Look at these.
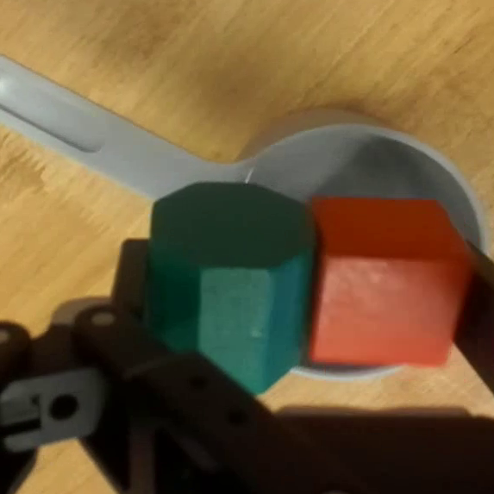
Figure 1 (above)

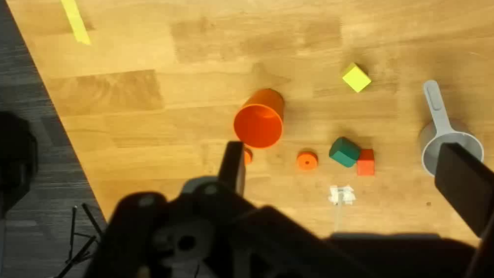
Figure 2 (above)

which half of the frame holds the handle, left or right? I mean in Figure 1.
left
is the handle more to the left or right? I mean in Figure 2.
right
